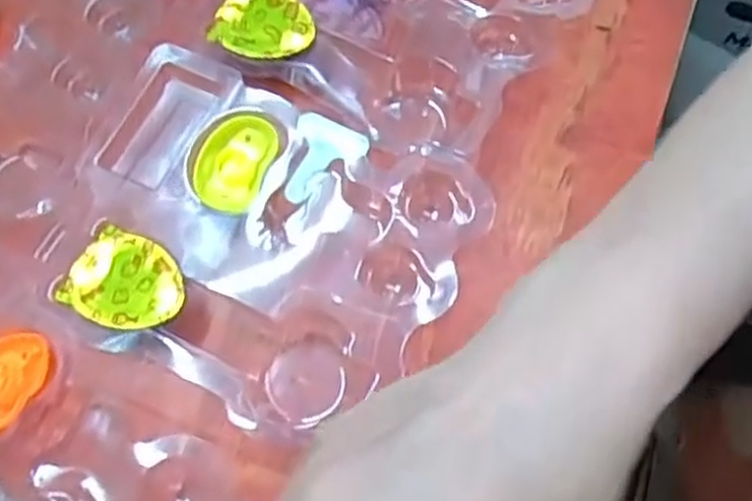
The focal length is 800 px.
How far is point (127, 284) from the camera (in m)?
0.330
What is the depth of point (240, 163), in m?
0.354
